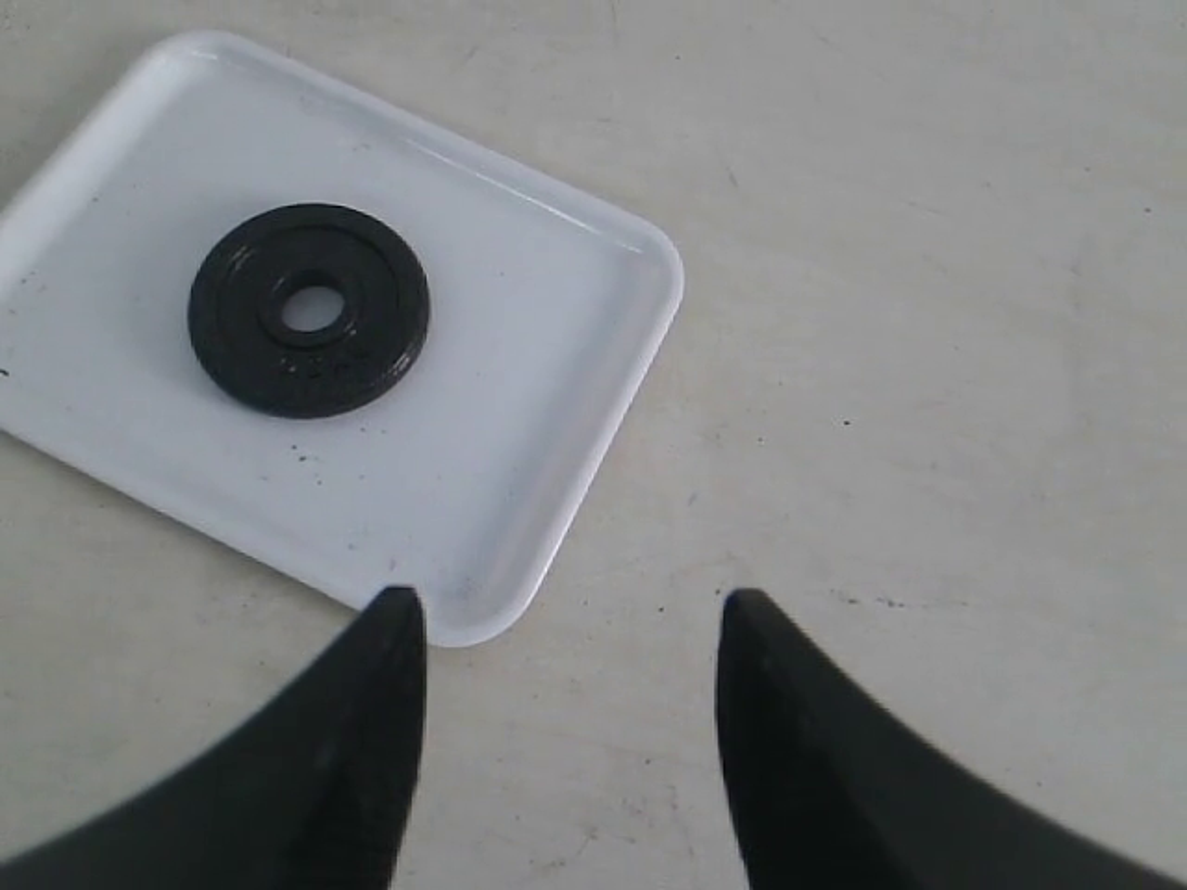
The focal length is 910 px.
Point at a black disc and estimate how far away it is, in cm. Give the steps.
Pixel: (286, 371)
Opposite edges: (190, 310), (429, 310)
Apparent size = 429 - 190 = 239 px
Actual size ≈ 9.0 cm
Distance from the camera = focal length * actual size / apparent size = 910 * 9.0 / 239 = 34.3 cm
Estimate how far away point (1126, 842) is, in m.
0.32
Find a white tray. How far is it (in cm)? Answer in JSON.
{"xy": [442, 490], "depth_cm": 34.7}
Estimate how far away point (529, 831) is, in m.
0.30
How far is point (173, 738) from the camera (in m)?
0.31
